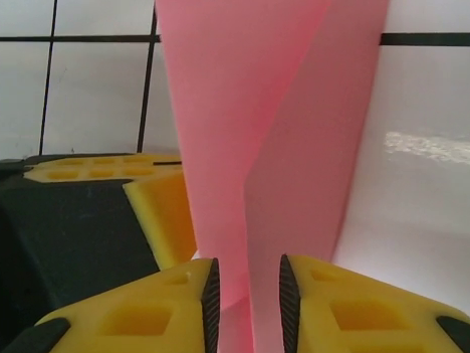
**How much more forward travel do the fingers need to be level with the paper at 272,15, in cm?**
Something like 5.8 cm.

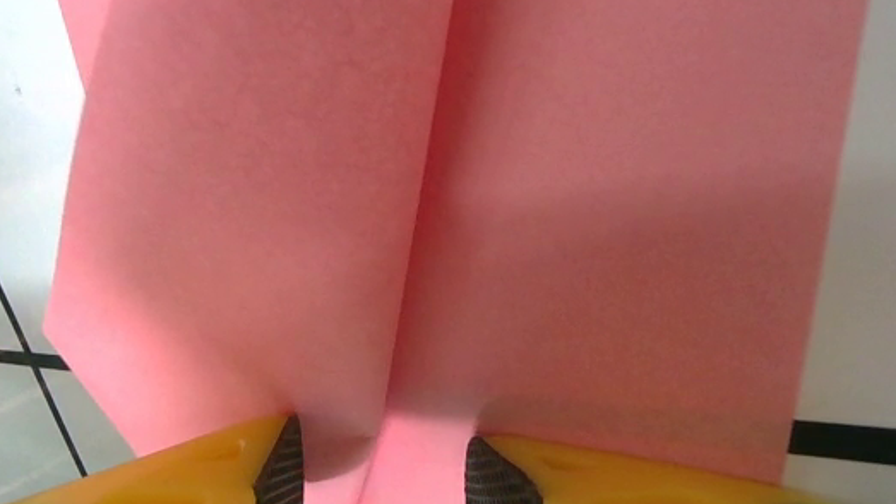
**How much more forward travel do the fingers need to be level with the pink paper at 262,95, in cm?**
Something like 0.5 cm.

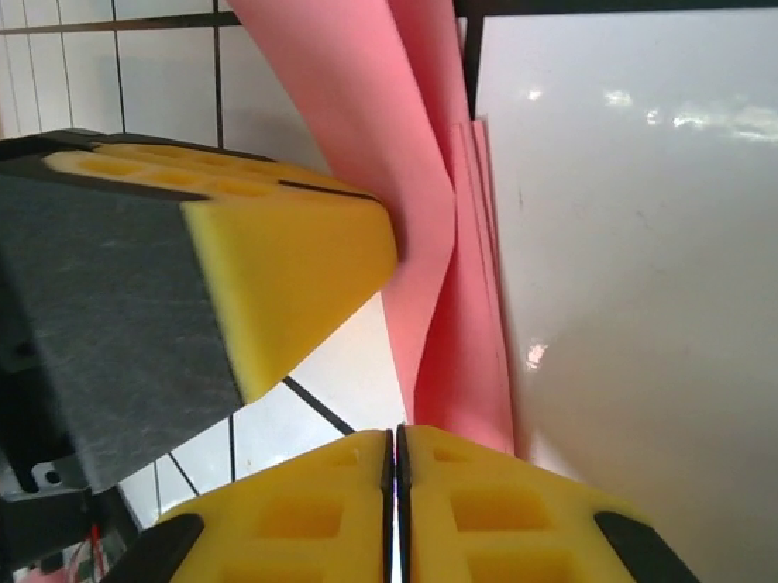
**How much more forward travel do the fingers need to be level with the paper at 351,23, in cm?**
Something like 5.0 cm.

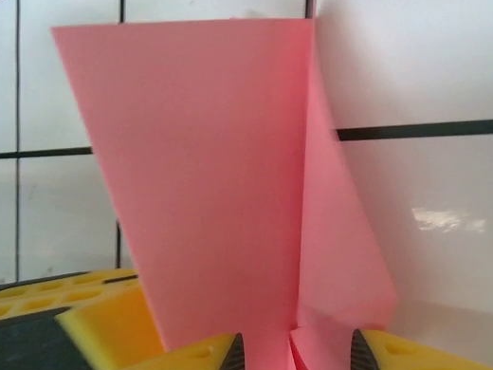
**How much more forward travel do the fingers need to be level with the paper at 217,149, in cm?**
Something like 3.7 cm.

